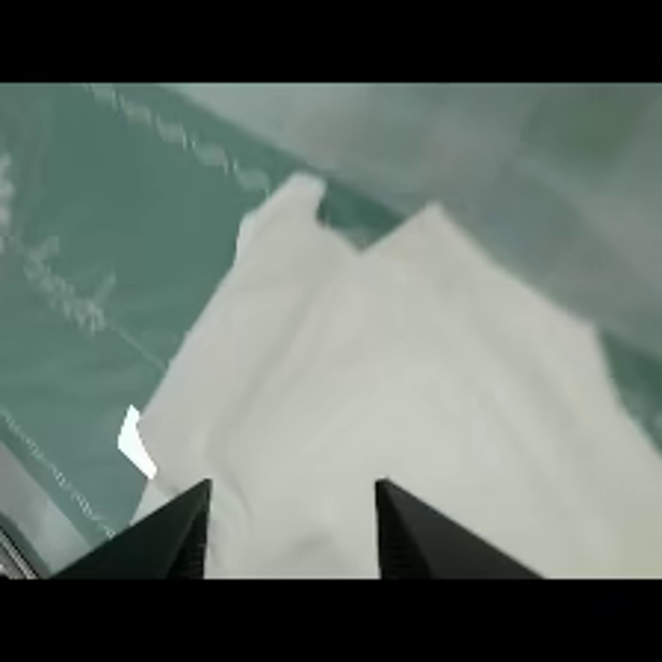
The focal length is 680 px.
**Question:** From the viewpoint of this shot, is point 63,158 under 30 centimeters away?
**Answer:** nope

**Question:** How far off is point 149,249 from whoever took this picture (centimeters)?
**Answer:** Roughly 41.9 centimeters from the viewpoint.

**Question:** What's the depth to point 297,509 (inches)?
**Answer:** That's 14.2 inches.

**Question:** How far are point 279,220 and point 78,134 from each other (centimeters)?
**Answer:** approx 18.6 centimeters

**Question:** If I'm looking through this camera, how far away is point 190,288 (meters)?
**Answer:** That's 0.398 meters.

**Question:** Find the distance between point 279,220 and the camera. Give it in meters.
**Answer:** It's 0.356 meters away.

